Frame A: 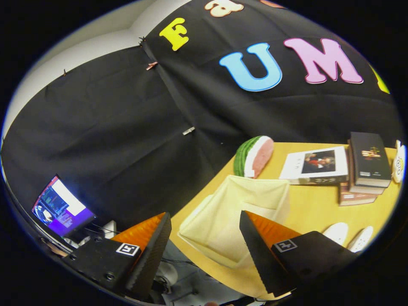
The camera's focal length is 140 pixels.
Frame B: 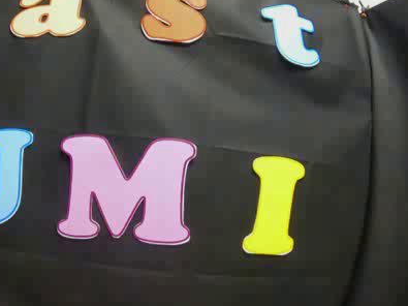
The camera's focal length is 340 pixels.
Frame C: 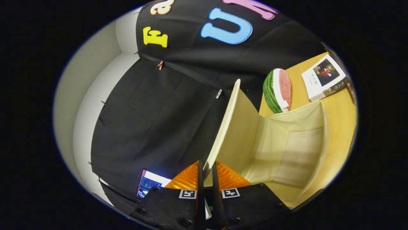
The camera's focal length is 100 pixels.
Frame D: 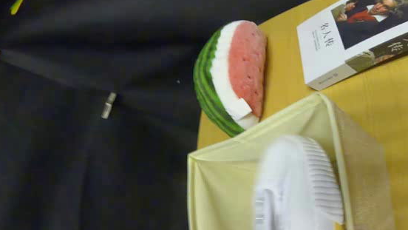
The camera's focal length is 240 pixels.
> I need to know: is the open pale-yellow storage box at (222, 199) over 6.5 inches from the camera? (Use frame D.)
Yes
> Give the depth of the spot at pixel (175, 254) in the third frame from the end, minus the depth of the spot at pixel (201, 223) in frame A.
21.8 inches
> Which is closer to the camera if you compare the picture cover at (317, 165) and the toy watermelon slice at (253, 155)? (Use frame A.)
The picture cover
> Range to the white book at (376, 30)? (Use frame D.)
10.6 inches
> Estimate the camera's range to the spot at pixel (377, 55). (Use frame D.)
10.9 inches
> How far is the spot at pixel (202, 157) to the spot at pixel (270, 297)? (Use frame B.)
20.2 inches
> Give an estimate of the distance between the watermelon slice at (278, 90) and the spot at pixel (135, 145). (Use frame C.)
46.2 inches
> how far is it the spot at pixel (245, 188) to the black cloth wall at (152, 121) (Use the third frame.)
38.7 inches
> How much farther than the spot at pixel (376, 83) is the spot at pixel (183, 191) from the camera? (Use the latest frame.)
25.4 inches
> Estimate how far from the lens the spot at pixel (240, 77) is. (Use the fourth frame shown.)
17.6 inches
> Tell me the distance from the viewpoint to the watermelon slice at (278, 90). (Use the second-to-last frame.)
14.5 inches
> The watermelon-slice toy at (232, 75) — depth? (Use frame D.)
17.4 inches
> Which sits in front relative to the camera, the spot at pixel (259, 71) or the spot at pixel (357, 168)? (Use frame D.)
The spot at pixel (357, 168)
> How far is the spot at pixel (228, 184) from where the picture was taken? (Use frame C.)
3.1 inches
